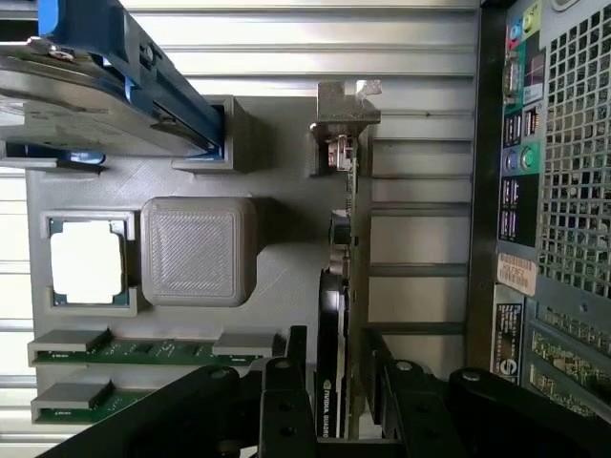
### Of the blank grey block at [198, 250] and the square silver chip at [89, 263], how many sit further right in the photo than the square silver chip at [89, 263]: none or one?
one

### The arm nudges the square silver chip at [89, 263] directly toward the gpu. In which image direction does the square silver chip at [89, 263] move, right or left?
right

### To swap the places of the blank grey block at [198, 250] and the gpu, which way in the image must the blank grey block at [198, 250] move, left or right?
right

